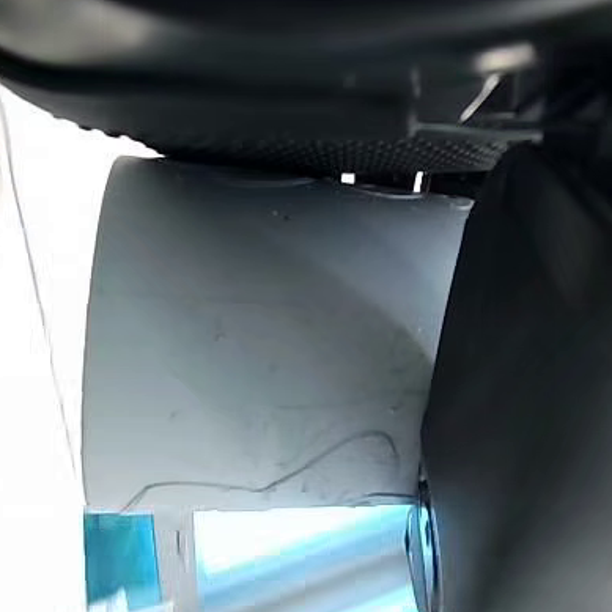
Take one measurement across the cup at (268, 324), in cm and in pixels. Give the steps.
True size ≈ 5.6 cm
Edge pixels: (244, 508), (288, 179)
Size in pixels = √((288 − 244)² + (508 − 179)²) = 332 px
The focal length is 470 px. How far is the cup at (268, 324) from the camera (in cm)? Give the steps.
Distance = focal length × true size / size in pixels = 470 × 5.6 / 332 = 7.9 cm
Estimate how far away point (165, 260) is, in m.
0.077
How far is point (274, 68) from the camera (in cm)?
4.8
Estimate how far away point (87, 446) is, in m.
0.075
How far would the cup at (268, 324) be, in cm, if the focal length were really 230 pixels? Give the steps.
Distance = focal length × true size / size in pixels = 230 × 5.6 / 332 = 3.9 cm
